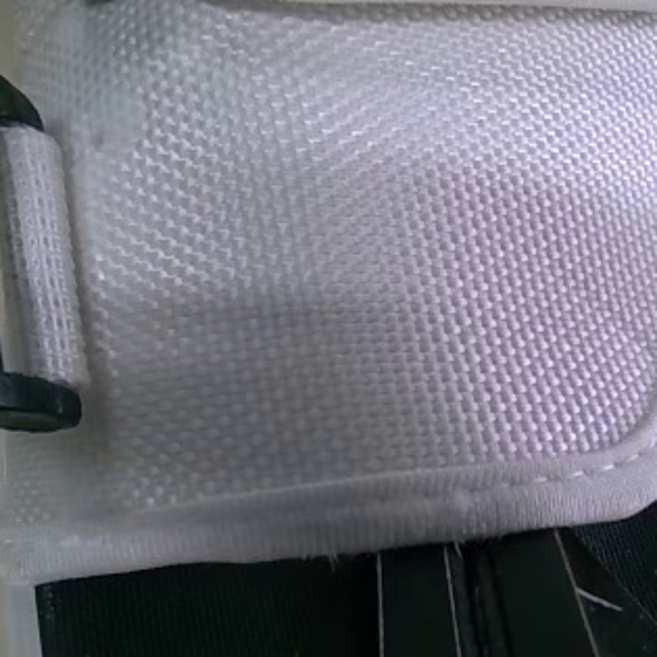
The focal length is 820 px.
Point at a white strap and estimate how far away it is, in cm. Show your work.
Pixel: (34, 240)
Opposite edges: (22, 128), (52, 378)
Apparent size = sqrt((52 - 22)**2 + (378 - 128)**2) = 252 px
True size ~ 2.4 cm
Depth = focal length * true size / apparent size = 820 * 2.4 / 252 = 7.8 cm
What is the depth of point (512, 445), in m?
0.07
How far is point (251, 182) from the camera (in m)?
0.08
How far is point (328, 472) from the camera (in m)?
0.07
